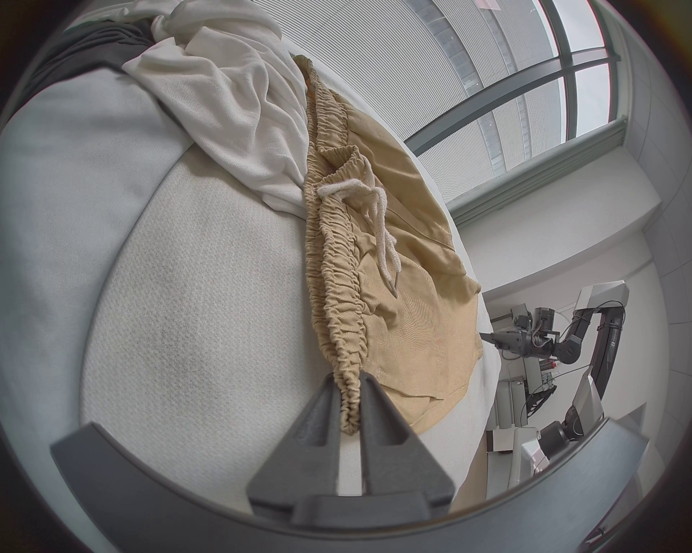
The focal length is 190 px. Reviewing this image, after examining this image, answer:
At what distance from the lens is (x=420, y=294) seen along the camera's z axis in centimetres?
19.5

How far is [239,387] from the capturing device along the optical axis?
6.2 centimetres

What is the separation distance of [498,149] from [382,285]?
1872 millimetres

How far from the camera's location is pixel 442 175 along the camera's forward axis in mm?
1360

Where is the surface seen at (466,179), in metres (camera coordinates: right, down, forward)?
(1.092, -0.878, 1.383)

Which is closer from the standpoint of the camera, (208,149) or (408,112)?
(208,149)

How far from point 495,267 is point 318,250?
217.1cm

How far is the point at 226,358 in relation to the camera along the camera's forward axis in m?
0.064

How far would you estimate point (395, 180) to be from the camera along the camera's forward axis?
16.9 cm

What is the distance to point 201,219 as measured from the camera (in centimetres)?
7.5

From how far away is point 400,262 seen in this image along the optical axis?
0.596 ft

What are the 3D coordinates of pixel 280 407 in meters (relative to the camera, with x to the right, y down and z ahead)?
(-0.029, 0.058, 0.069)

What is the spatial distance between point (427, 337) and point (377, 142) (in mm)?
198

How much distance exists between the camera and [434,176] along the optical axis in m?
1.368

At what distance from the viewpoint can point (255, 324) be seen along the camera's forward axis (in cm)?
8.0

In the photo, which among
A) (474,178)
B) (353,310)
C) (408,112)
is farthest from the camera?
(474,178)

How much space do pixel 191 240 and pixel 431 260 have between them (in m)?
0.228

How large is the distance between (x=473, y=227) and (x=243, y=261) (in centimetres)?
232.1

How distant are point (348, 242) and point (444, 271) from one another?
18.5 centimetres

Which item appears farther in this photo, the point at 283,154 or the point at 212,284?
the point at 283,154

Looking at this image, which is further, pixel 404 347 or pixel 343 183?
pixel 404 347

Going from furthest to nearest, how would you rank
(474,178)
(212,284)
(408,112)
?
1. (474,178)
2. (408,112)
3. (212,284)

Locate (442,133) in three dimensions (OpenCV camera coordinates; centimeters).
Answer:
(67.4, -99.9, 100.7)
